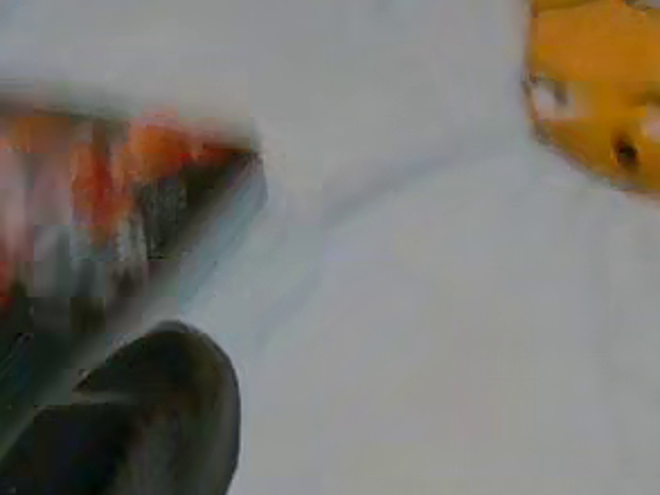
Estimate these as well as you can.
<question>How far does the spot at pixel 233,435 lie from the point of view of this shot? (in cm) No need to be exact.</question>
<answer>~10 cm.</answer>
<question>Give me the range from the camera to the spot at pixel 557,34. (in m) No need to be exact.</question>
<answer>~0.47 m.</answer>
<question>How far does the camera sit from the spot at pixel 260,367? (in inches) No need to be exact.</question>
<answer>~11 in.</answer>
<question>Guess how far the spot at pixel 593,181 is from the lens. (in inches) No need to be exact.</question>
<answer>~15 in.</answer>
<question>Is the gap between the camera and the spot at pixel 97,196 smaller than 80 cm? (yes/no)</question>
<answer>Yes.</answer>
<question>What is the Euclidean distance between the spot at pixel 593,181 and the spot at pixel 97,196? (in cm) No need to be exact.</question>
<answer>~19 cm.</answer>
